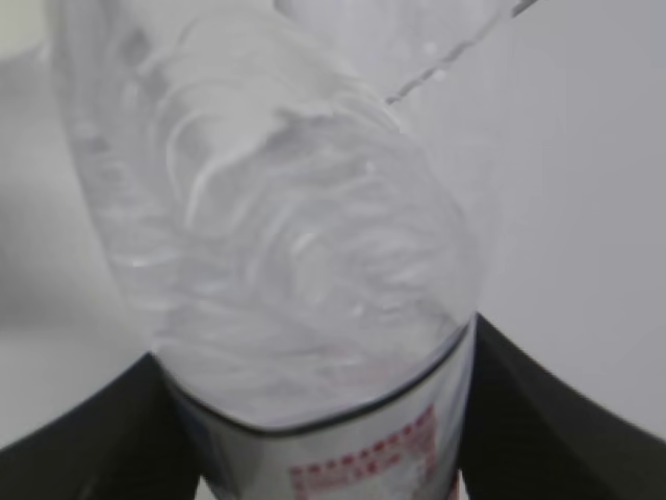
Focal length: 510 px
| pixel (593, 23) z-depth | 354 mm |
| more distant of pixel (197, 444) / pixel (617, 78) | pixel (617, 78) |
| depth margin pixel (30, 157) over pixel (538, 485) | 176 mm |
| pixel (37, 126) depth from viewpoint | 253 mm |
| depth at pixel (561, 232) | 349 mm |
